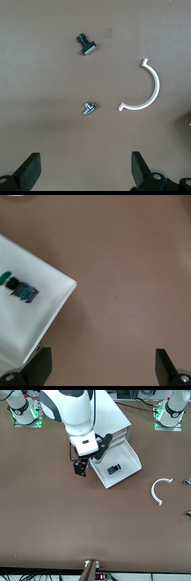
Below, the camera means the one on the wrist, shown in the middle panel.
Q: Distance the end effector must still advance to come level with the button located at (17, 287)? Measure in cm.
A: 22.4 cm
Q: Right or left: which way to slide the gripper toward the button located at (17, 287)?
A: left
